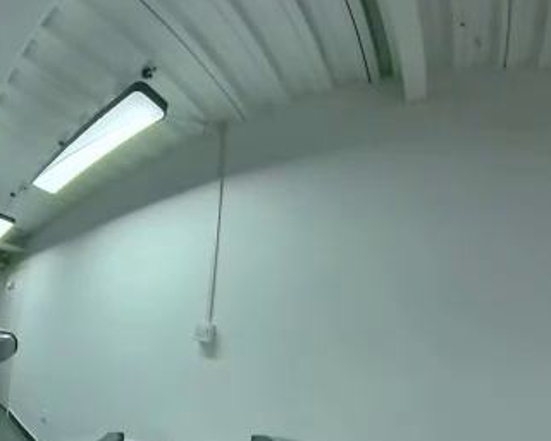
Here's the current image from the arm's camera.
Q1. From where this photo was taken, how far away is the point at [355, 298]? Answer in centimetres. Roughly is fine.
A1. 99 cm, roughly.

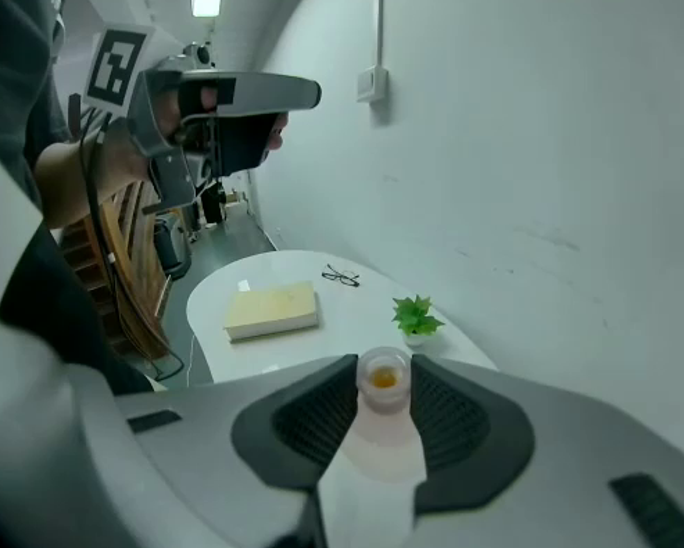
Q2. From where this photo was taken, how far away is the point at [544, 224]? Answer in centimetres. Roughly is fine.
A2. 24 cm, roughly.

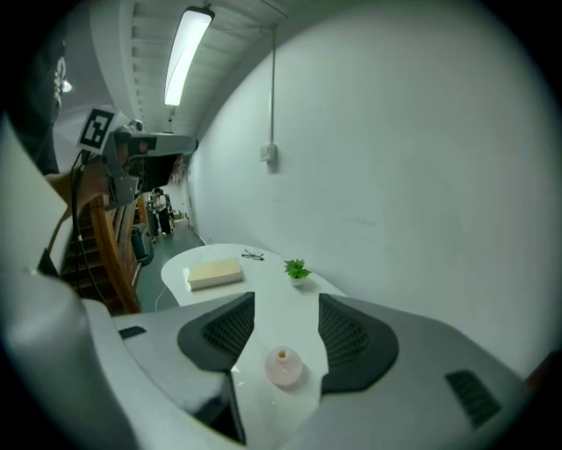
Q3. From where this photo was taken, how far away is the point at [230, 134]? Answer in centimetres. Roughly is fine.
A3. 104 cm, roughly.

